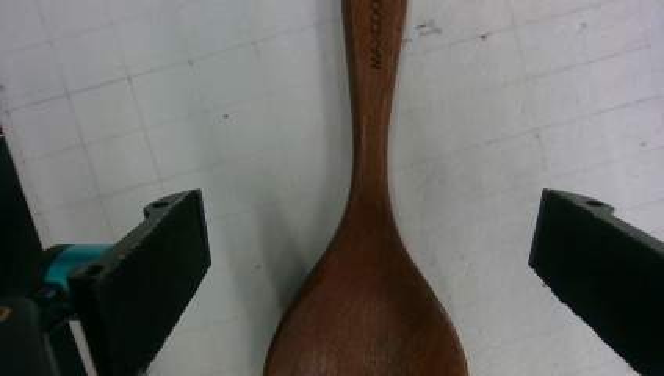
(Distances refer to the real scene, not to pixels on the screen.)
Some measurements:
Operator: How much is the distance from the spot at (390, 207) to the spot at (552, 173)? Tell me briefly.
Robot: It's about 2.6 inches.
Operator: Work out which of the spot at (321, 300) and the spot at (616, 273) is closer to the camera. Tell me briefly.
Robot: The spot at (616, 273) sits closer.
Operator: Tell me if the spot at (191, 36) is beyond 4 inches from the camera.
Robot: yep
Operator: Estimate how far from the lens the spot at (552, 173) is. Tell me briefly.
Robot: The depth is 5.1 inches.
